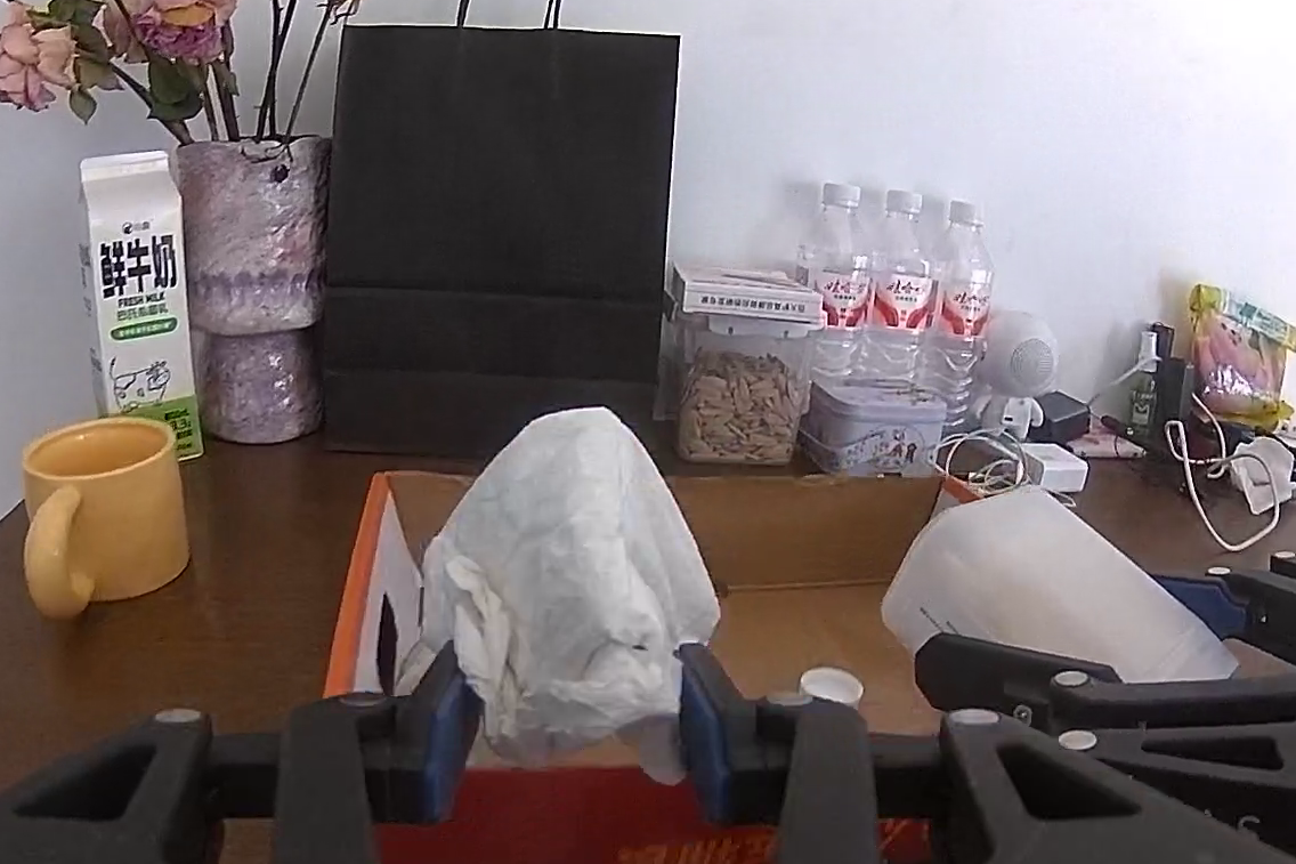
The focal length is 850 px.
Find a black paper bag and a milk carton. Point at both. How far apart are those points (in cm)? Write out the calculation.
Black paper bag: pixel (499, 167), depth: about 59.2 cm
Milk carton: pixel (137, 311), depth: about 55.0 cm
Difference across the image: about 28.0 cm
Depth difference = 59.2 - 55.0 = 4.2 cm
Distance = sqrt(difference across the image^2 + depth difference^2) = sqrt(28.0^2 + 4.2^2) = 28.3 cm
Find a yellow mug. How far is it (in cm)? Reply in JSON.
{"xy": [105, 501], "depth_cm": 39.5}
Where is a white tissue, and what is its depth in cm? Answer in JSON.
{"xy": [568, 584], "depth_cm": 12.7}
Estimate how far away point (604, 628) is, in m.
0.121
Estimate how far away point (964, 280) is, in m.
0.703
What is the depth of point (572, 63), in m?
0.570
